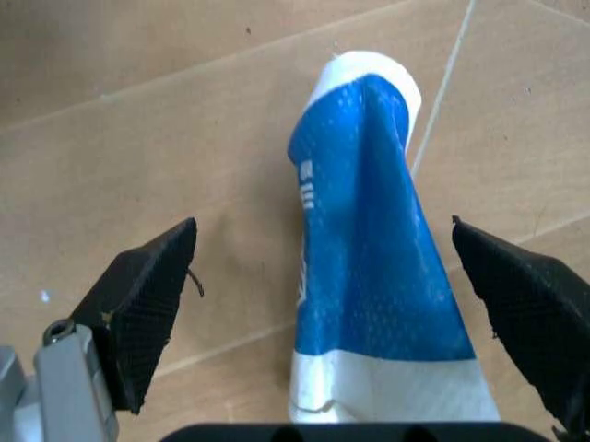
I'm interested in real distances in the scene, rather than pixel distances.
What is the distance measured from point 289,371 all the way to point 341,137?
0.088m

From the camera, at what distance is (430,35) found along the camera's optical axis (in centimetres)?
20.1

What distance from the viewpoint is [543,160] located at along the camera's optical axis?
172 millimetres

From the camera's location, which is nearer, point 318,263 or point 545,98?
point 318,263

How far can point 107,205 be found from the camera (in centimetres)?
17.5

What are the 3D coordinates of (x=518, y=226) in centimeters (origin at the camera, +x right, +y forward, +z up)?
(12.6, 16.1, -0.2)

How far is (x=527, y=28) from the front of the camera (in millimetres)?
199

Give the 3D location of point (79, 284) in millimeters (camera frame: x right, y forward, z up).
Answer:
(-117, 162, -26)

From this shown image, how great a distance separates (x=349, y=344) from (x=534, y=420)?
99mm

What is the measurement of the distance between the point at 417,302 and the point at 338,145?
55 millimetres

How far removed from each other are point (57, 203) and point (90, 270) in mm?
43

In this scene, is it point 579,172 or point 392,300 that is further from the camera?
point 579,172

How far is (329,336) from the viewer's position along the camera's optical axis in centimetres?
11.8

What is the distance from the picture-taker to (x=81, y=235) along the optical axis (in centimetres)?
17.0

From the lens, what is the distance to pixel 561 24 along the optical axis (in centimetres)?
19.8

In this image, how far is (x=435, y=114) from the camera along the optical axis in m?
0.183

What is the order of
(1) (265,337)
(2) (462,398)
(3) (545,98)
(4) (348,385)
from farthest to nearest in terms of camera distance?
1. (3) (545,98)
2. (1) (265,337)
3. (4) (348,385)
4. (2) (462,398)
